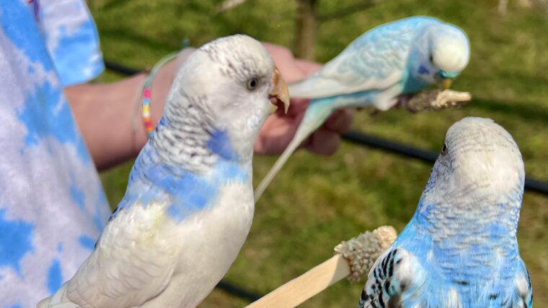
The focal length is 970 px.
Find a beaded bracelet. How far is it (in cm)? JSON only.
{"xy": [147, 96], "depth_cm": 39.9}
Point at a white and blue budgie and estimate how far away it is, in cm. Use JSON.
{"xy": [177, 210], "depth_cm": 30.1}
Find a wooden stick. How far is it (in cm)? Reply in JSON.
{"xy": [309, 283], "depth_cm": 32.8}
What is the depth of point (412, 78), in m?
0.427
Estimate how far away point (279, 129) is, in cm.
44.1
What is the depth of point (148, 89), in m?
0.402
